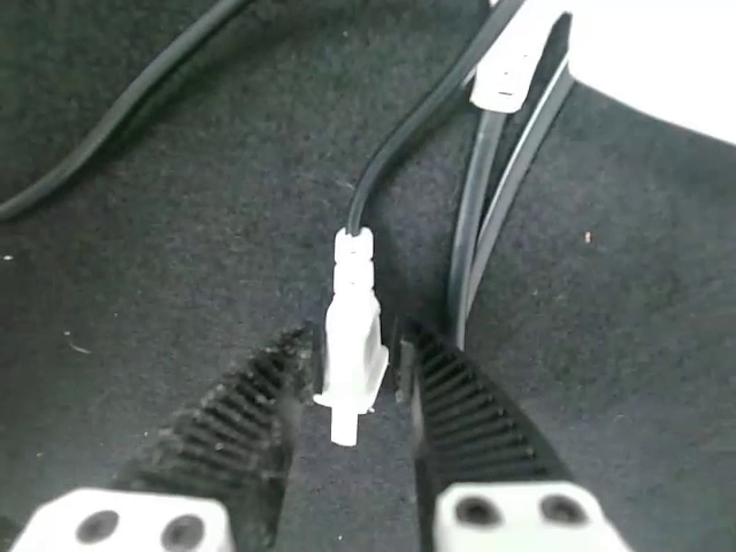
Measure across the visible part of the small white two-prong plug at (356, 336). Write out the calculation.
Physical size ≈ 1.4 cm
Opposite edges: (325, 333), (381, 340)
Size in the image = √((381 - 325)² + (340 - 333)²) = 56 px
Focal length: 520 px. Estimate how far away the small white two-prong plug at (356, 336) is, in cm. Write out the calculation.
Distance from the camera = focal length × physical size / size in the image = 520 × 1.4 / 56 = 13.0 cm
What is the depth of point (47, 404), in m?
0.151
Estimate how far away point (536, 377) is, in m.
0.138
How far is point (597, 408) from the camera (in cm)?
14.2
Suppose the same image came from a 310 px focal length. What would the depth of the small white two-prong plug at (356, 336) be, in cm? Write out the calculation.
Distance from the camera = focal length × physical size / size in the image = 310 × 1.4 / 56 = 7.8 cm
